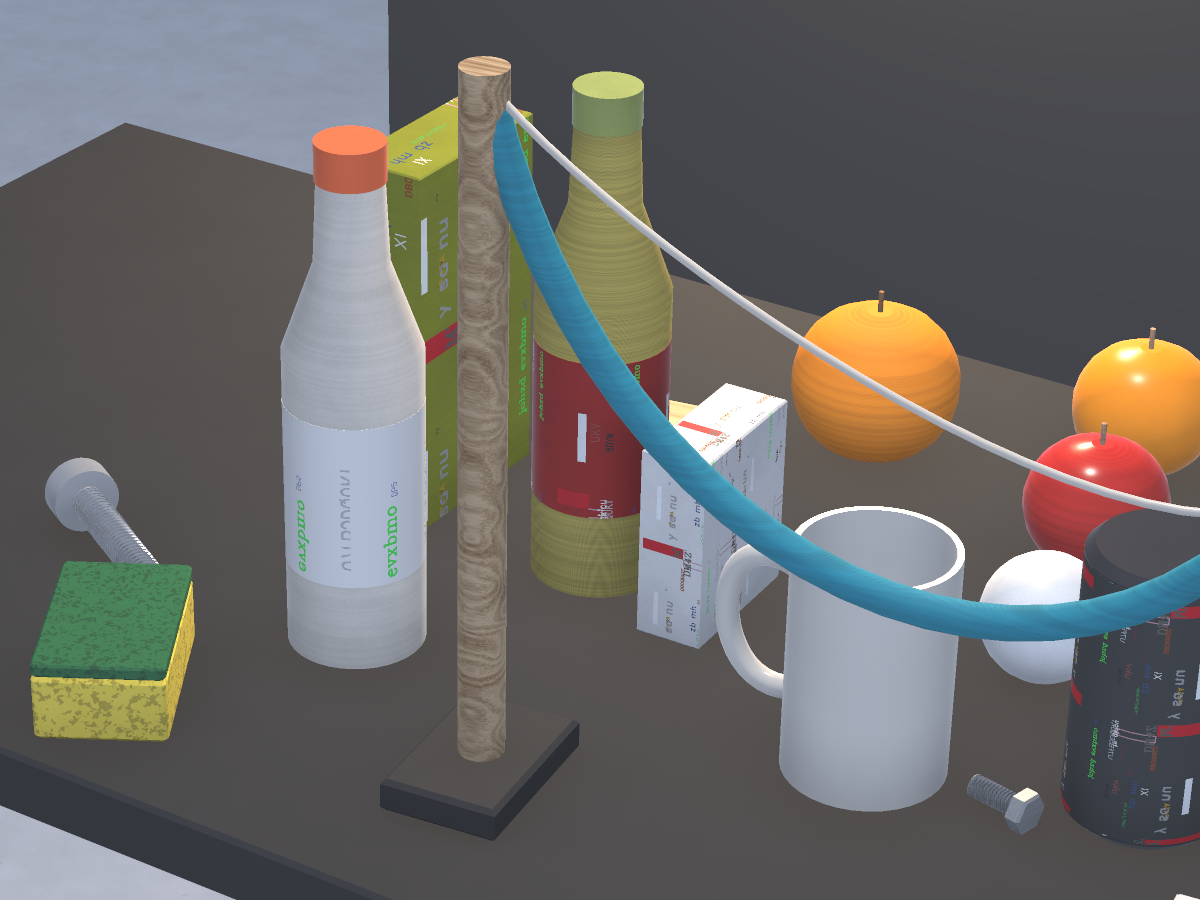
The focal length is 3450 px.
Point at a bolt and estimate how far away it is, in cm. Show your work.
Pixel: (1008, 802)
Endpoints: (969, 784), (1038, 818)
Size in the image = √((1038 - 969)² + (818 - 784)²) = 77 px
Real size ≈ 3.1 cm
Distance = focal length · real size / size in the image = 3450 · 3.1 / 77 = 138.9 cm
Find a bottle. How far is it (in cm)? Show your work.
Pixel: (354, 426)
Endpoints: (352, 126), (354, 668)
Size in the image = √((354 - 352)² + (668 - 126)²) = 542 px
Real size ≈ 23.6 cm
Distance = focal length · real size / size in the image = 3450 · 23.6 / 542 = 150.2 cm
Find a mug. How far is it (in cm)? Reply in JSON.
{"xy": [858, 663], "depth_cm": 135.1}
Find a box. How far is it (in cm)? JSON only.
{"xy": [689, 532], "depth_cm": 146.4}
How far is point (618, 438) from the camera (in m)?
1.489
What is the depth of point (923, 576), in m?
1.397
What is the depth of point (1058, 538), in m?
1.526
